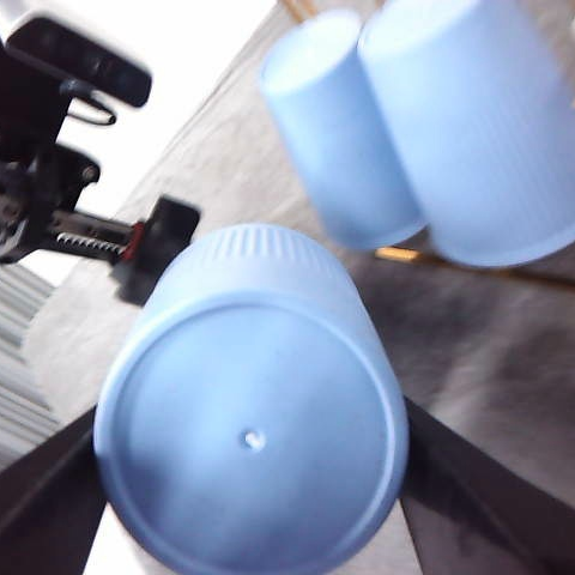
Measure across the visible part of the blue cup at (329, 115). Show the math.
True span ≈ 12.5 cm
Edges: (301, 25), (371, 248)
Span in pixels = sqrt((371 - 301)^2 + (248 - 25)^2) = 234 px
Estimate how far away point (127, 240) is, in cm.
28.9
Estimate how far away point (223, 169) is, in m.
0.643
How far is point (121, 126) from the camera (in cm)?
82.1
